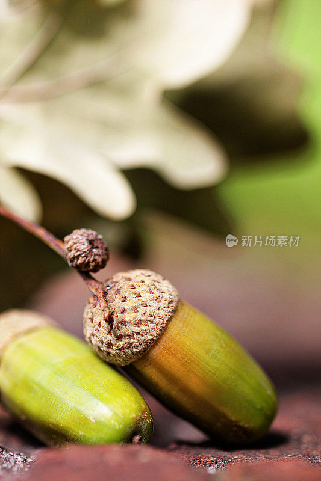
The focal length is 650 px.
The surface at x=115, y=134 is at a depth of 5 inches.
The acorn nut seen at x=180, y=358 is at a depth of 4 inches.
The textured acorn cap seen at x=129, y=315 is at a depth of 3 inches.
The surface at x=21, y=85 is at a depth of 5 inches.
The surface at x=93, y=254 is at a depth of 4 inches.
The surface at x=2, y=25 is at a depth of 5 inches.
